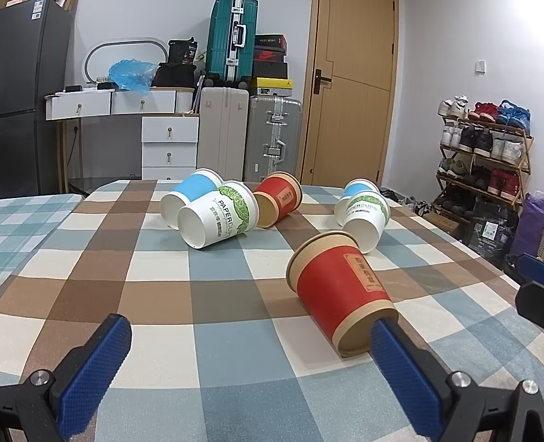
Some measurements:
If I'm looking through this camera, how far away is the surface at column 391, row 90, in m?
Approx. 2.768m.
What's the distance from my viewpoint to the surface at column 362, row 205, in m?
Approx. 0.418m.
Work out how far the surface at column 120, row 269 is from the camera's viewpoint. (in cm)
Approx. 30.1cm.
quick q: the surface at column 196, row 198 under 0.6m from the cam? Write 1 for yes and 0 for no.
1
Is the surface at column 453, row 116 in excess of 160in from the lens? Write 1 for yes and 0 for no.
0
